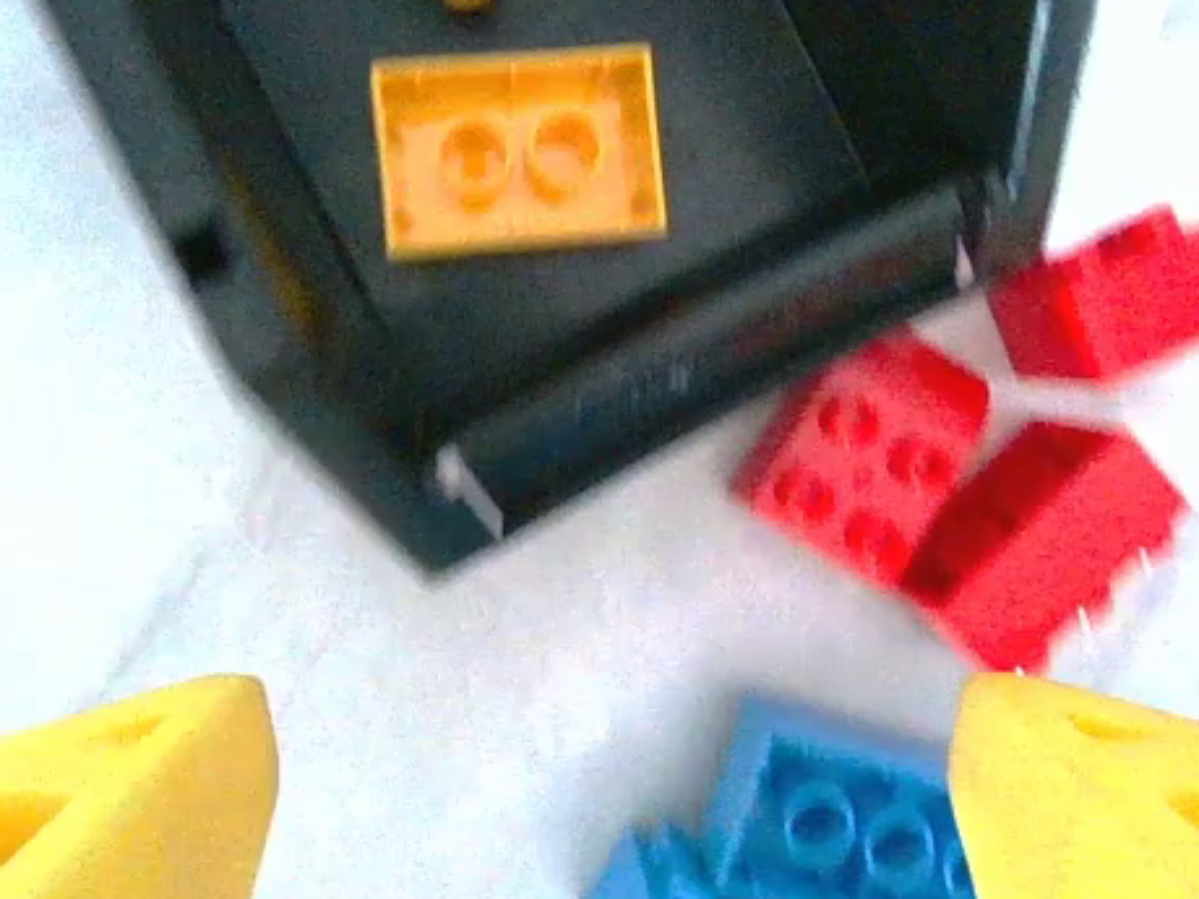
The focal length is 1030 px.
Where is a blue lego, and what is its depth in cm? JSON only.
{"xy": [832, 835], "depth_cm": 18.7}
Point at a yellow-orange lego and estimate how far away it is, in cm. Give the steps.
Pixel: (506, 149)
Edge pixels: (380, 160), (658, 139)
Size in pixels = √((658 − 380)² + (160 − 139)²) = 279 px
Real size ≈ 4.8 cm
Distance from the camera = focal length × real size ÷ size in pixels = 1030 × 4.8 ÷ 279 = 17.7 cm
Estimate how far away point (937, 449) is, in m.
0.190
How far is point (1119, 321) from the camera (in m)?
0.180
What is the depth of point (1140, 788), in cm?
6.8
